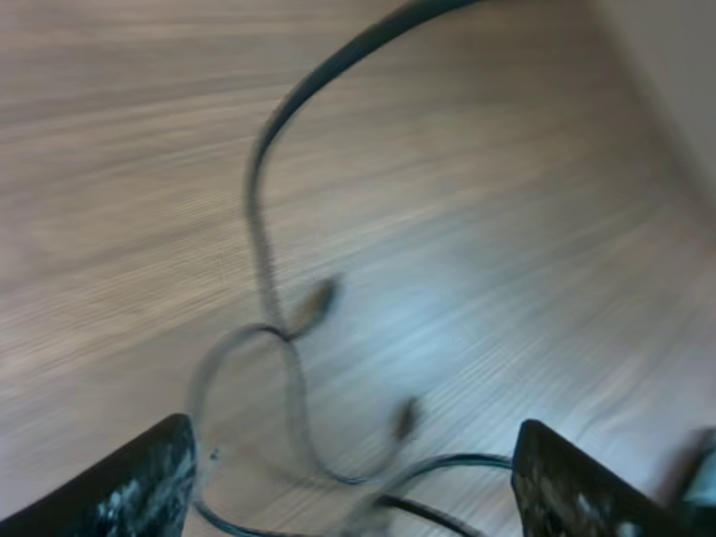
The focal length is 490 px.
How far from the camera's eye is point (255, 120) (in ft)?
1.242

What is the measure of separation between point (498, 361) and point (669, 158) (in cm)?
54.0

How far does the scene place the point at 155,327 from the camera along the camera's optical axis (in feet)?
0.952

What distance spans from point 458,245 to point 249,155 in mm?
200

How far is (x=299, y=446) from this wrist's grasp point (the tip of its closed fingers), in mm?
229

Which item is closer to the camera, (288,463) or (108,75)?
(288,463)

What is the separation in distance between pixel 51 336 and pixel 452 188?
1.138ft

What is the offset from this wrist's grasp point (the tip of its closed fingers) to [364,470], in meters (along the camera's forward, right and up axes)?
(0.227, 0.005, -0.101)

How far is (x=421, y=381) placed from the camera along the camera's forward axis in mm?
370

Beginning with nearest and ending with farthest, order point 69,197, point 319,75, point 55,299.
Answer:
1. point 55,299
2. point 69,197
3. point 319,75

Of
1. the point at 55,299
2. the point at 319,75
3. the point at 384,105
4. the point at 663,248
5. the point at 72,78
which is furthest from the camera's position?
the point at 663,248

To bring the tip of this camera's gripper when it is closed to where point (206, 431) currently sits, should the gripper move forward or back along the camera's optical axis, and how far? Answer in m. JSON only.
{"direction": "forward", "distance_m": 0.188}

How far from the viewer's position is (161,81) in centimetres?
35.0

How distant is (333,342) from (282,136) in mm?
169

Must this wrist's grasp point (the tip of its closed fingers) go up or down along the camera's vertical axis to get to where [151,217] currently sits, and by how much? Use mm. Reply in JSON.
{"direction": "up", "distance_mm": 67}

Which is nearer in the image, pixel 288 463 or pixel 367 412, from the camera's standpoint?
pixel 288 463

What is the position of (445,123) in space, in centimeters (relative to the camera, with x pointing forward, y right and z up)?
(49.5, 8.9, 14.9)

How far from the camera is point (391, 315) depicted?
378mm

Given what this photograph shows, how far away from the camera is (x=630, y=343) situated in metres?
0.520

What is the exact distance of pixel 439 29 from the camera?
547 millimetres

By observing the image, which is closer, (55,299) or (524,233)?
(55,299)

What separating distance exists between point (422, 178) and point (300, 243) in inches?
5.96

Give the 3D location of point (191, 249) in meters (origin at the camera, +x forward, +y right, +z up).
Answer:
(0.318, -0.109, 0.012)

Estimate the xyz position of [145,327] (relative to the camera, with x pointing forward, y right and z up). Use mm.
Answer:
(287, -126, -35)

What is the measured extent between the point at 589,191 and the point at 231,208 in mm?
449

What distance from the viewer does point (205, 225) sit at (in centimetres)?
32.8

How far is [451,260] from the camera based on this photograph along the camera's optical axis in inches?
16.94
